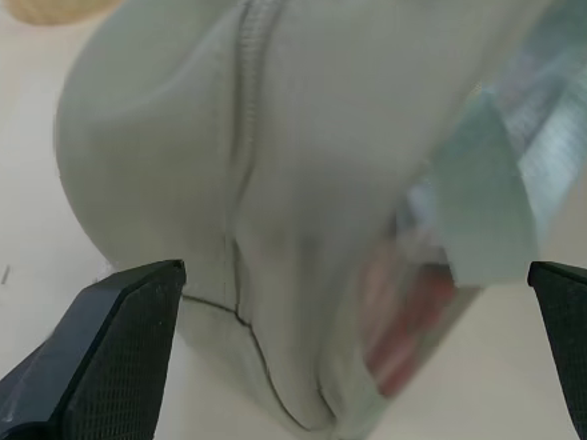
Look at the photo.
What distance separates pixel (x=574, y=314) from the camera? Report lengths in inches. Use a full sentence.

From where the picture was taken, pixel (x=574, y=314) is about 3.4 in away.

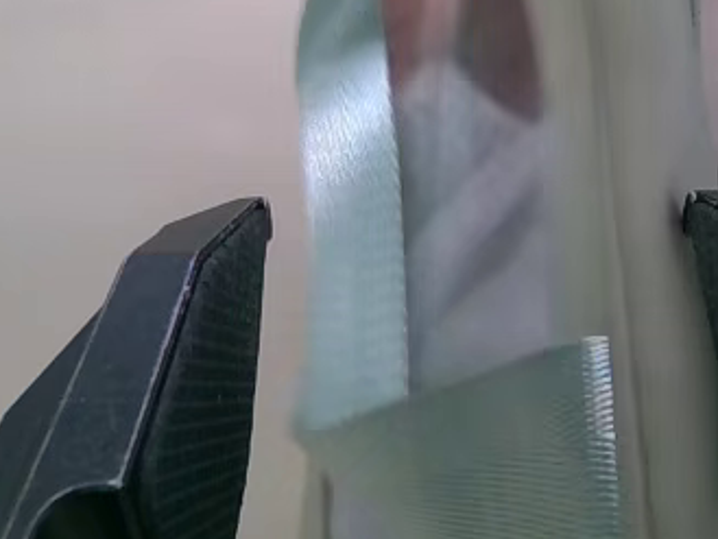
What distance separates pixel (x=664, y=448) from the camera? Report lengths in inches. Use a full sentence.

From where the picture was taken, pixel (x=664, y=448) is about 3.4 in away.

